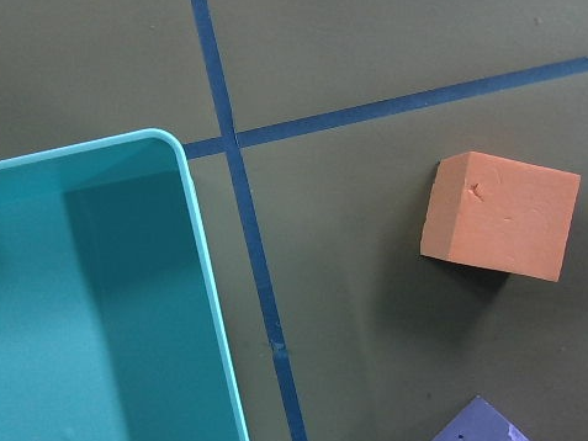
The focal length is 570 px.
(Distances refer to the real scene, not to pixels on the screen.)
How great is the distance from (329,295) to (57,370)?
0.582 feet

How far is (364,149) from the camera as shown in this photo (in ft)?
1.20

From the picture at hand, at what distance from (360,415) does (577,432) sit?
0.14 metres

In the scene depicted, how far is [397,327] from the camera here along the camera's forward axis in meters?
0.37

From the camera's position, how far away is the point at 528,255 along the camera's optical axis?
312mm

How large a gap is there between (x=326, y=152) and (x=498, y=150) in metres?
0.11

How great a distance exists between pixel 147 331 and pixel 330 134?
0.17 metres

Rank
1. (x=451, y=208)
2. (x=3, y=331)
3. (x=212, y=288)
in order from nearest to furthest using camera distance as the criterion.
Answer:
(x=212, y=288) → (x=451, y=208) → (x=3, y=331)

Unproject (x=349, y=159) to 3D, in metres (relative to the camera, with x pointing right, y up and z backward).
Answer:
(0.035, 0.039, -0.365)

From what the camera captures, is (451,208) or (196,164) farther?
(196,164)

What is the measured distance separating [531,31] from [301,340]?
0.805ft

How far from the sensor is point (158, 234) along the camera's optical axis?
0.36m

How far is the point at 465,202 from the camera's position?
12.22 inches

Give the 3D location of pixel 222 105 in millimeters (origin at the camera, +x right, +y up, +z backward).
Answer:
(-45, 72, -359)

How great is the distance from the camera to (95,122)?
1.160ft

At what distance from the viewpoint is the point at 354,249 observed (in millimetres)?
366

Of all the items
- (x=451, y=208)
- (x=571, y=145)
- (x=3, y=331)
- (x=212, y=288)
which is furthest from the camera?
(x=571, y=145)

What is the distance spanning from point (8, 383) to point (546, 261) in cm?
32.7

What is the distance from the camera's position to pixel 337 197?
365 millimetres

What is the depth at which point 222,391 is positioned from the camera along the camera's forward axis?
360 millimetres

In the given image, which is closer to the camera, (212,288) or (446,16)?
(212,288)

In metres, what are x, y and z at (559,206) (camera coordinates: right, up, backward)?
(0.143, 0.008, -0.314)

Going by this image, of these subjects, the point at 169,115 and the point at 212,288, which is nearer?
the point at 212,288
